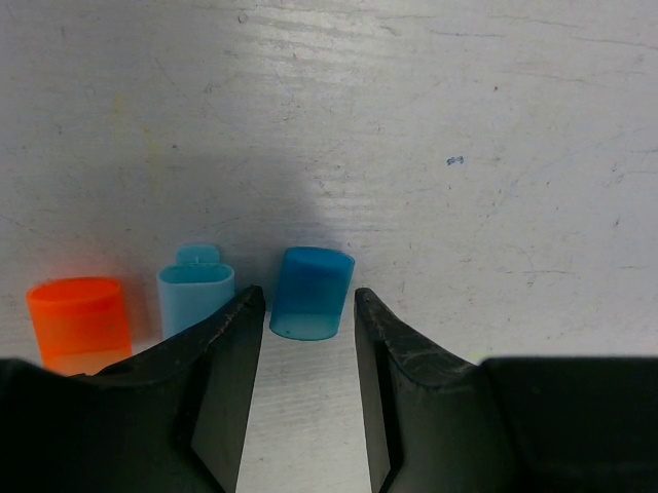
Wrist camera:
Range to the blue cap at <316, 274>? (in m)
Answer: 0.144
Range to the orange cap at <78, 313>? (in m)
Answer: 0.123
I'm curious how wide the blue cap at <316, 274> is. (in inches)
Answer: 1.0
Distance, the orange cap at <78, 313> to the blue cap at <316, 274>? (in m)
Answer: 0.076
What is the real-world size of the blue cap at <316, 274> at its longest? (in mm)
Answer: 36
